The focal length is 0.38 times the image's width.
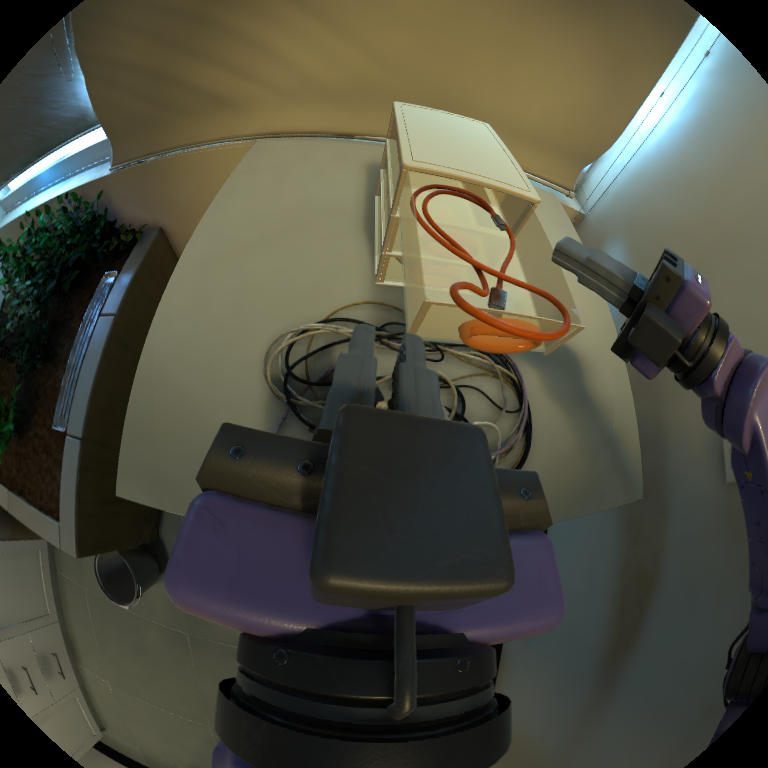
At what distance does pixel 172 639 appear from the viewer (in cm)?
63.7

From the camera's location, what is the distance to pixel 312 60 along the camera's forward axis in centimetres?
32.6

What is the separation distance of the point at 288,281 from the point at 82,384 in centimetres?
72.0

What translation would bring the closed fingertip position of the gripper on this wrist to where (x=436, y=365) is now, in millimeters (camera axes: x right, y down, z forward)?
(64, -5, 200)

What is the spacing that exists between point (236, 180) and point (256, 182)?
49 mm

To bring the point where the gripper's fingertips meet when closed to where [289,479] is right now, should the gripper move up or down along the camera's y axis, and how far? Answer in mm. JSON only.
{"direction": "down", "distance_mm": 40}

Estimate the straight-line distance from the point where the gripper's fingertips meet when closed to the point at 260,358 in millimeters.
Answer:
222

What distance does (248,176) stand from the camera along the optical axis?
0.434 metres

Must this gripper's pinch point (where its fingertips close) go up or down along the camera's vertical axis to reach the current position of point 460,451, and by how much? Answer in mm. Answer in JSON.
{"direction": "down", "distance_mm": 30}

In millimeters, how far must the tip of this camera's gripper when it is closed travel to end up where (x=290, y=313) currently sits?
236

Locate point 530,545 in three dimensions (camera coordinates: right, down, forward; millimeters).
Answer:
(37, 41, 60)

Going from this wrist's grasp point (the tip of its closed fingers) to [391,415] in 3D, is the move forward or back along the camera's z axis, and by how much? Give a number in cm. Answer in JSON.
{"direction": "back", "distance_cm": 10.1}

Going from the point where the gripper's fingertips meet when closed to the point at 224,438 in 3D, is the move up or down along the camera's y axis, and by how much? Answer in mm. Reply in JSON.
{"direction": "down", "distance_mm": 32}

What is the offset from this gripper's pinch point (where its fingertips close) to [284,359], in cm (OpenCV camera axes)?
(-11.6, -1.1, 17.1)

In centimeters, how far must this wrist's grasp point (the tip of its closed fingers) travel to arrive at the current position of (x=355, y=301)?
23.3

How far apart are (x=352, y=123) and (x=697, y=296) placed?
0.730 metres

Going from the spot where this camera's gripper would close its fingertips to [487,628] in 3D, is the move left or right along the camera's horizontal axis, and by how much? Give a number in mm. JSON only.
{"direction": "right", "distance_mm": 21}

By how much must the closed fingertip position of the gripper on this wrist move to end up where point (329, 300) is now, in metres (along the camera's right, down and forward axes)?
(-0.071, -0.090, 0.206)

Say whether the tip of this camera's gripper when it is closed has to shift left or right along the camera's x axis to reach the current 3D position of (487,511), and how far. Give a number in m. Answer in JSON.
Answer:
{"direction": "right", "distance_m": 0.017}

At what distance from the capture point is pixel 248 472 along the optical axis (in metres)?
0.062
